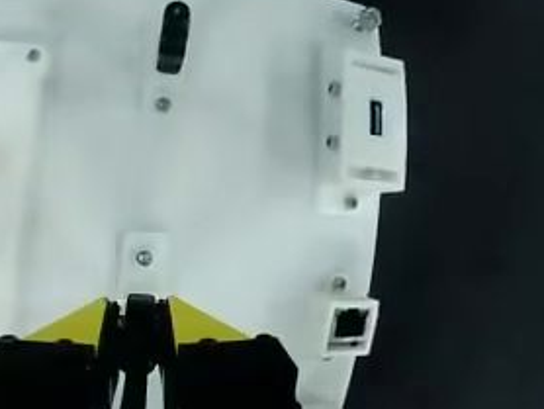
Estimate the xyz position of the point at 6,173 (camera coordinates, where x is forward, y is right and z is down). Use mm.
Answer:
(121, -90, -9)

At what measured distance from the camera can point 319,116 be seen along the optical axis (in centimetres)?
15.9

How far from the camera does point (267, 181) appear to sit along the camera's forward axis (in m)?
0.153

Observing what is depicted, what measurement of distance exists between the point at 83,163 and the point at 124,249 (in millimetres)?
34

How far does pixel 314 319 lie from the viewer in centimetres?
15.7

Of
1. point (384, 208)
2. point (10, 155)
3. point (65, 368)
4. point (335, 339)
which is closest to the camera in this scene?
point (65, 368)

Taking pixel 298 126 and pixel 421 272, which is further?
pixel 421 272

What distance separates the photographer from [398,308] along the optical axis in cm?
17.8

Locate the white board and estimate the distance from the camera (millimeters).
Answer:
(61, 137), 130 millimeters

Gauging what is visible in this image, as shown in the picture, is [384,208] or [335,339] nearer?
[335,339]

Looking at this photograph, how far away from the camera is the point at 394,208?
0.176 metres

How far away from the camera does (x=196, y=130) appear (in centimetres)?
14.5

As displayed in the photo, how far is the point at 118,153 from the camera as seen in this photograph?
13.7 centimetres

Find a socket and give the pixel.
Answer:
[351,325]

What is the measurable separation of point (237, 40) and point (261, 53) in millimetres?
11

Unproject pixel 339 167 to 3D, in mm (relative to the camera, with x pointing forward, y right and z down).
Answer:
(142, 24, -12)

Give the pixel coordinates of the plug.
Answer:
[136,345]

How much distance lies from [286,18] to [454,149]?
102mm

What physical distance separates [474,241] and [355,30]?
117mm

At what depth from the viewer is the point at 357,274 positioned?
0.165 m
